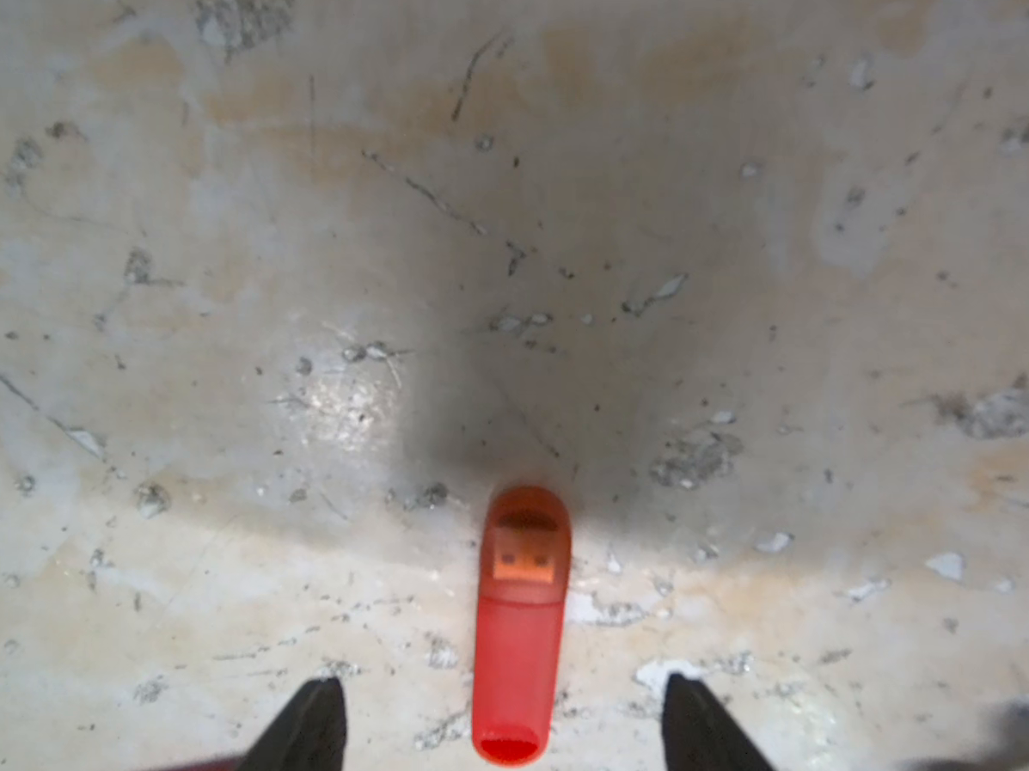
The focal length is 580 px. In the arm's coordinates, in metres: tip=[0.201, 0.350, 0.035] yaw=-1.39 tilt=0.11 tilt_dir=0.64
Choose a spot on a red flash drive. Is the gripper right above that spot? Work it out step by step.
Red flash drive: pixel (519, 591)
Where the gripper would land: (484, 629)
Gap right in the picture ≈ 0.007 m
Gap up in the picture ≈ 0.009 m
Picture right, in the arm's axes = (cos(yaw), sin(yaw)) = (cos(-1.39), sin(-1.39)) = (0.180, -0.984)
Picture up, in the arm's axes = (-sin(yaw), cos(yaw)) = (0.984, 0.180)
Move = gap right × picture right + gap up × picture up = 0.007 × (0.180, -0.984) + 0.009 × (0.984, 0.180) = (0.010, -0.005) m
Target = tip + move = (0.201, 0.350) + (0.010, -0.005) = (0.211, 0.345) m
Distance to move = √(0.010² + (-0.005)²) = 0.011 m
Lined up (within 0.02 m)? 0.011 < 0.02, so yes
